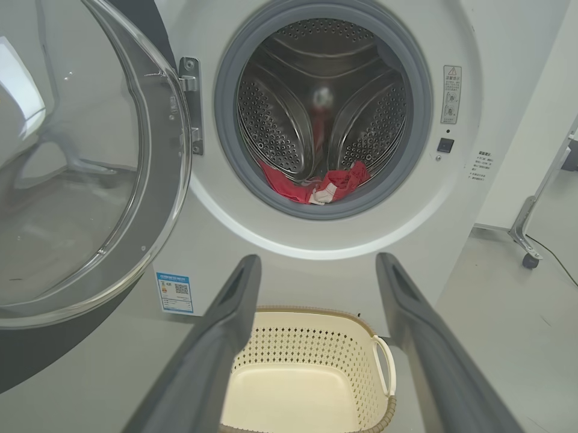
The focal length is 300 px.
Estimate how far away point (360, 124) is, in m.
0.757
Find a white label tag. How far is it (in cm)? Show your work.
Position in the image: (175, 287)
Edges: (159, 294), (190, 291)
Size in pixels = √((190 − 159)² + (294 − 291)²) = 31 px
Real size ≈ 6.5 cm
Depth = focal length × real size ÷ size in pixels = 300 × 6.5 ÷ 31 = 62.9 cm
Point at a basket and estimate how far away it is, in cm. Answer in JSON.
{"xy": [306, 385], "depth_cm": 54.5}
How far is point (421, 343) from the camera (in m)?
0.068
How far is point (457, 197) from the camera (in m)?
0.477
